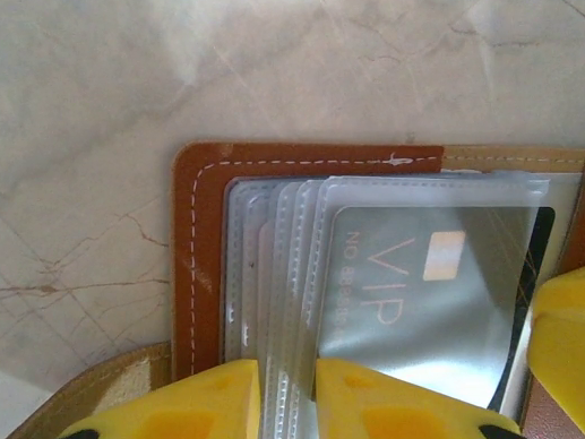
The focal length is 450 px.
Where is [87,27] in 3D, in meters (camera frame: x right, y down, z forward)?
(-0.032, -0.030, 0.068)

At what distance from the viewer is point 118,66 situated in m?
0.071

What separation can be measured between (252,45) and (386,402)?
6.4 cm

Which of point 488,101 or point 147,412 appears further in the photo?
point 488,101

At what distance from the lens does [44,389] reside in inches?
3.32

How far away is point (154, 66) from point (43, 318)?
5.0 centimetres

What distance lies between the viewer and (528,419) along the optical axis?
14.3cm

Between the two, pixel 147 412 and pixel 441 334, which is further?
pixel 441 334

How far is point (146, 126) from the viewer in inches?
2.98

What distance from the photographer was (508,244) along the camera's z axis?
96 mm

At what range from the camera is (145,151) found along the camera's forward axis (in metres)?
0.077

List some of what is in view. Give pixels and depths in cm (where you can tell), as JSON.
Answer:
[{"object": "clear pocket leaves", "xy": [266, 268]}, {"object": "grey credit card", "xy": [436, 280], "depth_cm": 9.3}]

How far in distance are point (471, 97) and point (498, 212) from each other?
2.7cm

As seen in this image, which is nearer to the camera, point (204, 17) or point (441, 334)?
point (204, 17)

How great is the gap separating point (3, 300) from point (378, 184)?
0.229ft

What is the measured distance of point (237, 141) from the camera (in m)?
0.083

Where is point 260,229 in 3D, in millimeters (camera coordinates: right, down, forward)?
(-6, 2, 81)

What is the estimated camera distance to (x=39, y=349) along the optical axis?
0.267 ft
